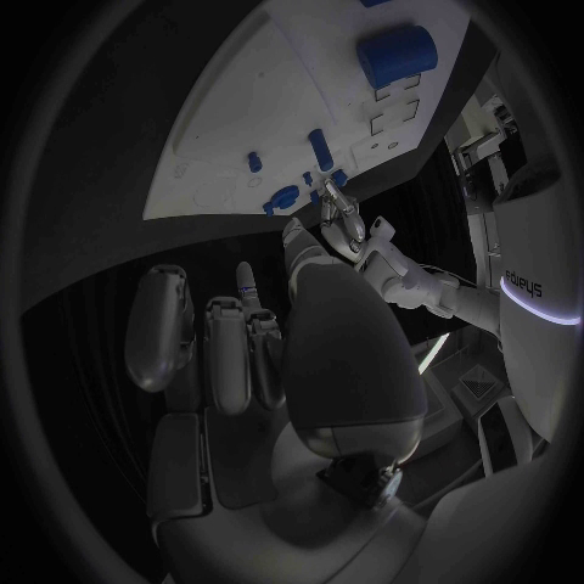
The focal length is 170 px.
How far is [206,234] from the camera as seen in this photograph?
1.085 ft

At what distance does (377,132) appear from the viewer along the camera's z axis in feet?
0.513

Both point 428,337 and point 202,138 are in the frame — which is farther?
point 428,337

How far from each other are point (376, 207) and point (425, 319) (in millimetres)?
871

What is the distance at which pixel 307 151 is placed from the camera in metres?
0.178

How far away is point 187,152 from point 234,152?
4.6 cm

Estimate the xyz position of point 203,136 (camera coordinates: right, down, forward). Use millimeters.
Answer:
(-67, -99, 97)

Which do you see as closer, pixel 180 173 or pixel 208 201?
pixel 180 173

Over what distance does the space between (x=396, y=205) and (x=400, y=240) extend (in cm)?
24.5

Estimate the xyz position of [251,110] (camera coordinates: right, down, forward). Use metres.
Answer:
(-0.029, -0.113, 0.095)

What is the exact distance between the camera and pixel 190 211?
0.211 metres

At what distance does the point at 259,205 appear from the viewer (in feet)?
1.039

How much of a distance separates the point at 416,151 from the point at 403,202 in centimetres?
110.2

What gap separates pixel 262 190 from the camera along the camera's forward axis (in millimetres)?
261

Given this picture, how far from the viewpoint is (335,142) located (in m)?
0.197

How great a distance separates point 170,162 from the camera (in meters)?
0.113

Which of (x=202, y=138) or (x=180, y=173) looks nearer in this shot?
(x=202, y=138)
